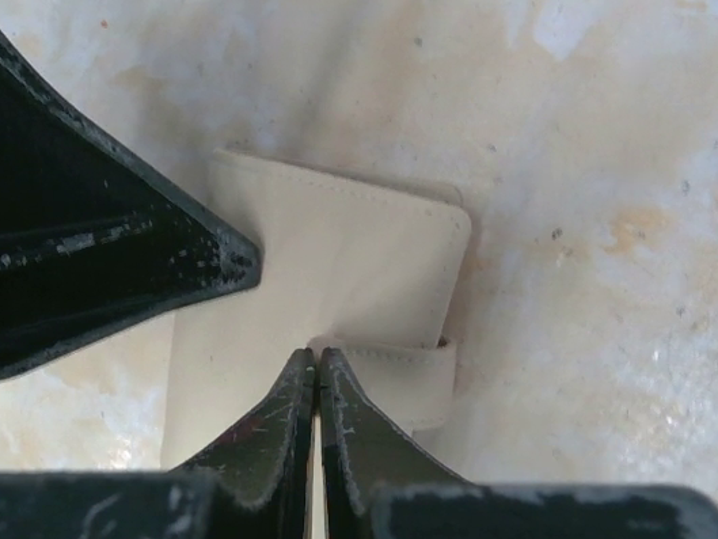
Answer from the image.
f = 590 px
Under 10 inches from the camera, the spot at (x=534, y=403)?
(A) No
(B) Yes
(B) Yes
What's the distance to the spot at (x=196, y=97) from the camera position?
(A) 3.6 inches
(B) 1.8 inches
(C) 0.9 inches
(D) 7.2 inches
(D) 7.2 inches
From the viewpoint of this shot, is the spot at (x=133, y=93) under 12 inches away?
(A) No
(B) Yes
(B) Yes
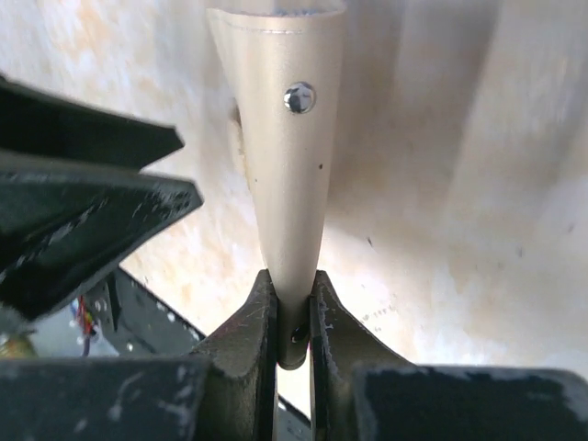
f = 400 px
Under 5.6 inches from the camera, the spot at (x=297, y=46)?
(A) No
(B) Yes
(B) Yes
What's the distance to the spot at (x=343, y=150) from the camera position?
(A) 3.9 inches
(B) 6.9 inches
(B) 6.9 inches
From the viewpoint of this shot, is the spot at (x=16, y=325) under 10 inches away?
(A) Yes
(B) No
(A) Yes
